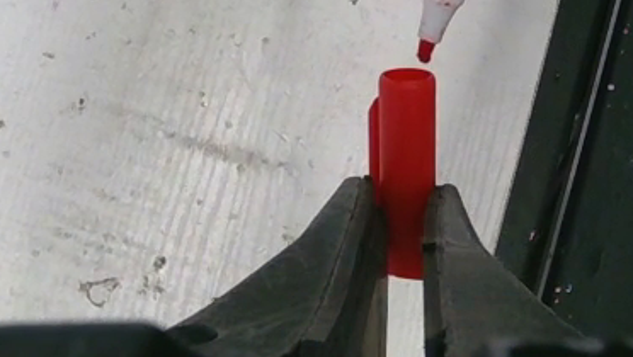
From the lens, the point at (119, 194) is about 30.3 centimetres away.
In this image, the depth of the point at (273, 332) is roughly 7.7 centimetres.
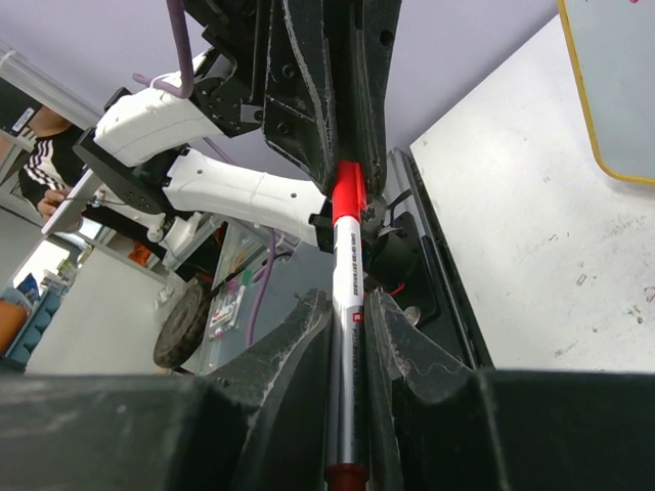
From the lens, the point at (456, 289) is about 50.8 centimetres away.
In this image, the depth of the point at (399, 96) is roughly 73.5 centimetres.
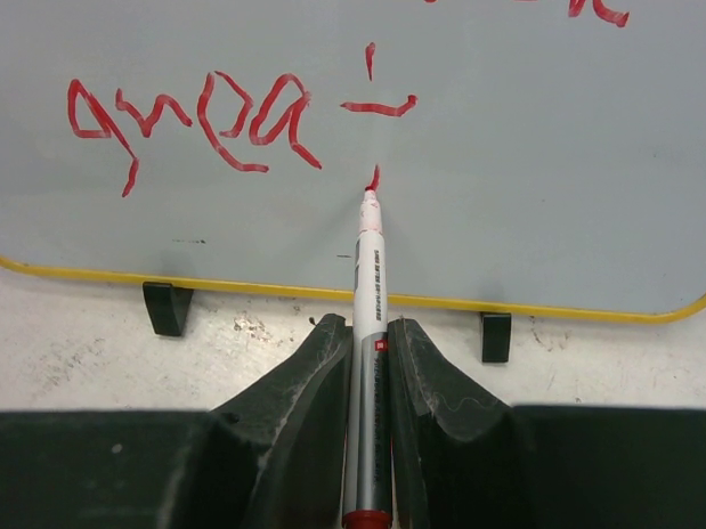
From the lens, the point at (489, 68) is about 16.3 centimetres away.
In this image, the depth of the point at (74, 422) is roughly 3.3 centimetres.
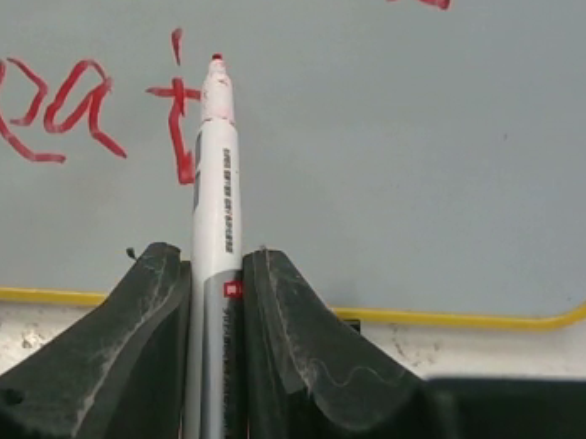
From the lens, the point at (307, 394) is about 7.4 centimetres away.
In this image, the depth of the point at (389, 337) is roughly 31.6 centimetres.
